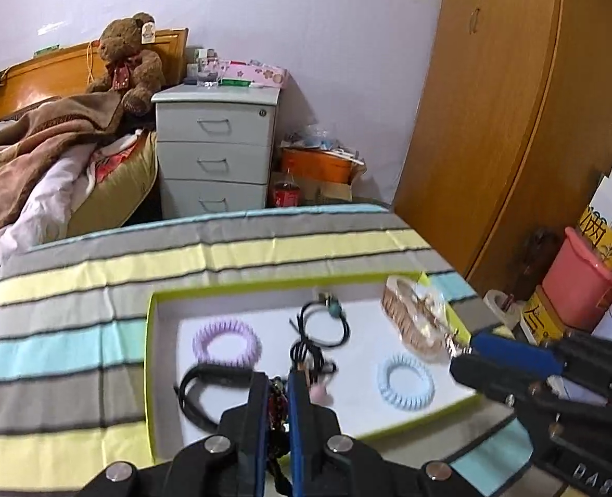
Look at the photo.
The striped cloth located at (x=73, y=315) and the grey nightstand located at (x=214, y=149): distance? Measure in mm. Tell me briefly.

About 845 mm apart.

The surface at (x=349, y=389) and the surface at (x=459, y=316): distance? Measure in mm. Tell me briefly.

About 182 mm apart.

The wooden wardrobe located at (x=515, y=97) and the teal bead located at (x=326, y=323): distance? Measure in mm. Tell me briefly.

About 787 mm apart.

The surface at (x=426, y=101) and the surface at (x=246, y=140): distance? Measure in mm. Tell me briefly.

About 816 mm apart.

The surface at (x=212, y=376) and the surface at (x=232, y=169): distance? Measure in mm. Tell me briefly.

About 916 mm apart.

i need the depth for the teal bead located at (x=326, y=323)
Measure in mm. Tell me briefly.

293 mm.

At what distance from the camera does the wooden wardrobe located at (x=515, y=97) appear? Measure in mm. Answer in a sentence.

It's about 628 mm away.

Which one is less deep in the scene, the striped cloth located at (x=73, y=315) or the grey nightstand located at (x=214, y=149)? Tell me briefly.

the striped cloth

